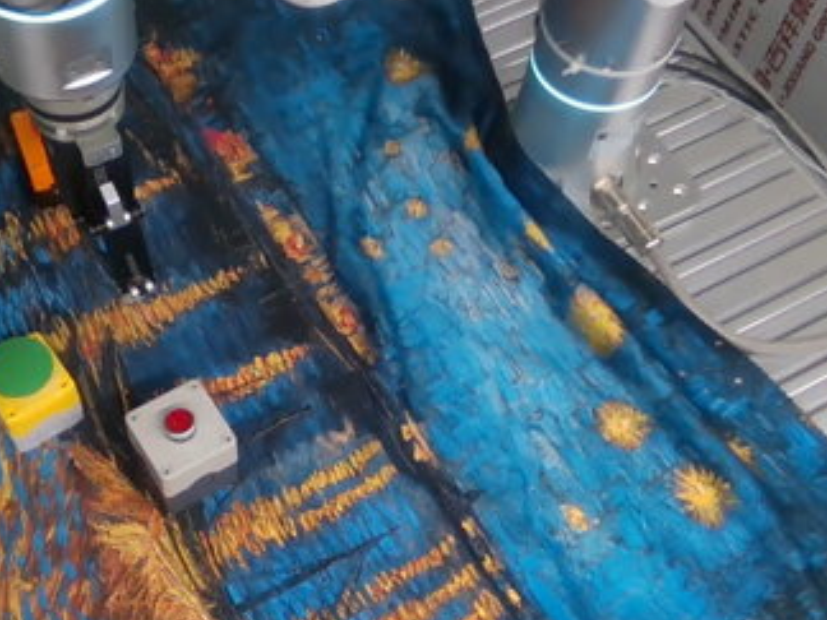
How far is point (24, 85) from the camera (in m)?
0.738
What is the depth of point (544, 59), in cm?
107.8
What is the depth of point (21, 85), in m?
0.739
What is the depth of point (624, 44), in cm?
101.0
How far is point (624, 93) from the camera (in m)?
1.065
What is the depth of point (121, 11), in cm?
72.3
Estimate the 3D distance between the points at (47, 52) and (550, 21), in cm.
52.1
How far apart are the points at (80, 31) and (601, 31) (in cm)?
50.0
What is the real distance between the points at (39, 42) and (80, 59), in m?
0.029
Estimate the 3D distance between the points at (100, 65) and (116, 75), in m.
0.019
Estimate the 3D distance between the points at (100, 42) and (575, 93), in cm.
51.9
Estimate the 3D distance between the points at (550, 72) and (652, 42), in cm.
9.9
